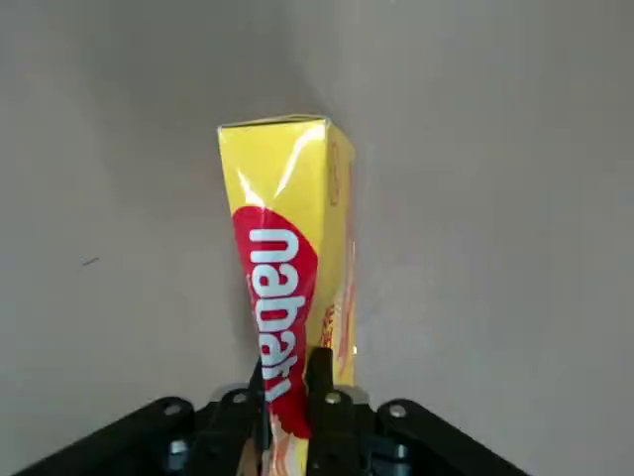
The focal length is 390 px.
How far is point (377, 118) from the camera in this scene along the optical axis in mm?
216

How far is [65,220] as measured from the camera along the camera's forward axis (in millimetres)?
229

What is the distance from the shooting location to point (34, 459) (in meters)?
0.279

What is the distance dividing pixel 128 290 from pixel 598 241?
29.9 cm

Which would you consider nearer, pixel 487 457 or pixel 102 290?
pixel 487 457

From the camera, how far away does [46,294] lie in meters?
0.242

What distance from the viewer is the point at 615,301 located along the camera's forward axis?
0.830ft

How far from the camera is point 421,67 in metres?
0.209

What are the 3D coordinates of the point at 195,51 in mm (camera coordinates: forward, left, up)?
(204, 66, 103)

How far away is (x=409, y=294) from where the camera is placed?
9.76 inches

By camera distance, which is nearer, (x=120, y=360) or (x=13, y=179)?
(x=13, y=179)

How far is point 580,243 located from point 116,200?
0.286m

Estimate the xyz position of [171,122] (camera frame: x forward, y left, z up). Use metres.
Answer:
(0.215, 0.082, 0.068)

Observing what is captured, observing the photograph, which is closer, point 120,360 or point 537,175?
point 537,175

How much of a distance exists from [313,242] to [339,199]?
2.7cm

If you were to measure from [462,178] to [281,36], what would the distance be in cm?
12.9

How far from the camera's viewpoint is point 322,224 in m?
0.117
